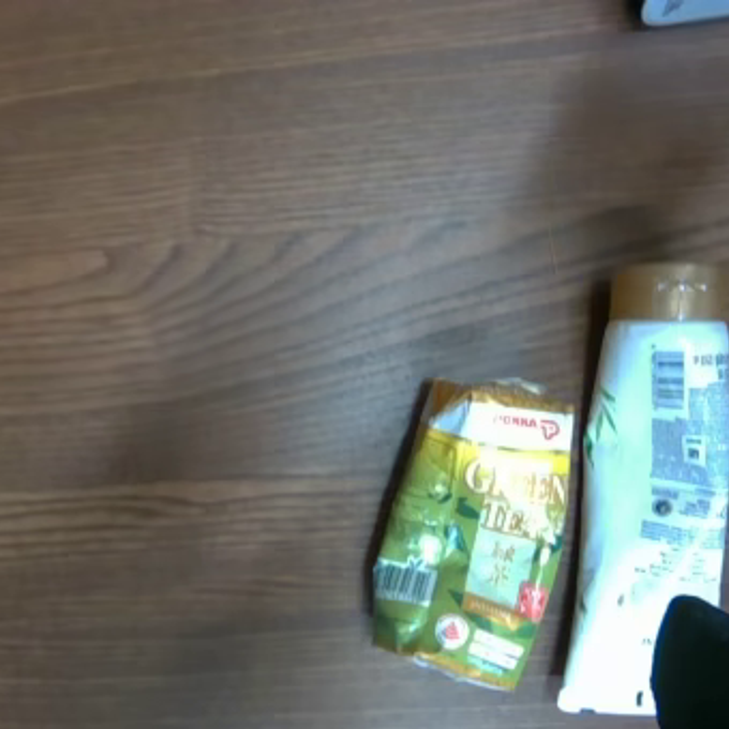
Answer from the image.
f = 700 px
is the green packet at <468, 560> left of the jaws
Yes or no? no
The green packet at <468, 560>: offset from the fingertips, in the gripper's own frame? 3.4 in to the right, then 5.3 in down, then 6.9 in forward
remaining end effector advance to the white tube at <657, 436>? 7.7 in
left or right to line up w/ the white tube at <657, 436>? right
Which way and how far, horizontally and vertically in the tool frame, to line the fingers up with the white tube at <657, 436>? 6.6 in to the right, then 3.2 in down
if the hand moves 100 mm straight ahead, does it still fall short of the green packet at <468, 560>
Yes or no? yes
